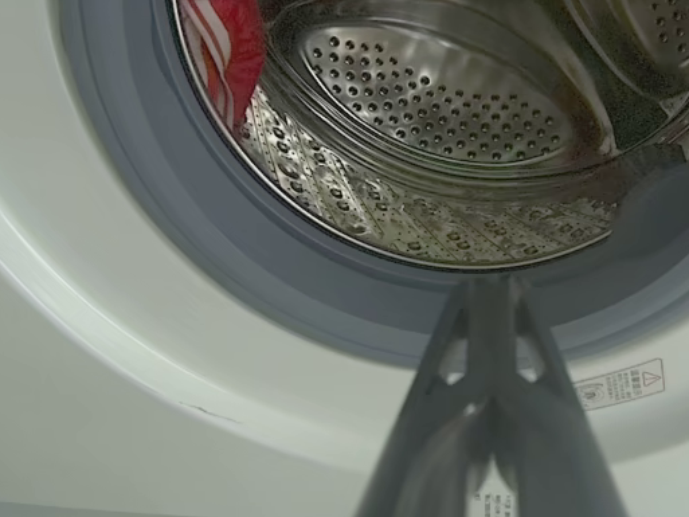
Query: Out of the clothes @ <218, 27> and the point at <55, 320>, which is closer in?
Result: point at <55, 320>
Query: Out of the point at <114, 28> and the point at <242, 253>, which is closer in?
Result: point at <114, 28>
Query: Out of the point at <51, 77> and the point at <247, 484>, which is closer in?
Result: point at <51, 77>
